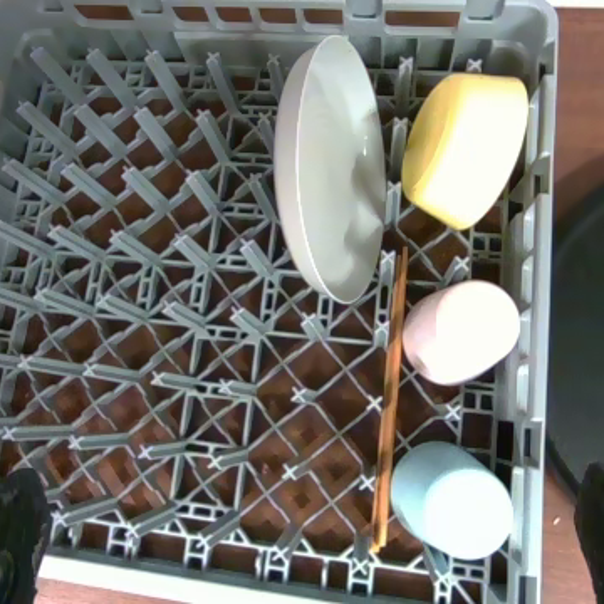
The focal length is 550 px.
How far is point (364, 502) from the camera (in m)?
0.444
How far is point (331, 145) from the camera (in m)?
0.422
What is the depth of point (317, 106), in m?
0.396
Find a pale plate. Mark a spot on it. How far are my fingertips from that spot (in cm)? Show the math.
Where the fingertips would meet: at (311, 496), depth ≈ 9.5 cm
Pale plate: at (333, 168), depth ≈ 42.8 cm
Forward = object depth - fingertip depth = 42.8 - 9.5 = 33.3 cm
Right of the fingertips ≈ 1.4 cm
Down from the fingertips ≈ -13.9 cm
Total distance = sqrt(forward^2 + right^2 + down^2) = sqrt(33.3^2 + 1.4^2 + (-13.9)^2) = 36.1 cm
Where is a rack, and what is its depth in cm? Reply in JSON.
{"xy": [116, 338], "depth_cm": 48.7}
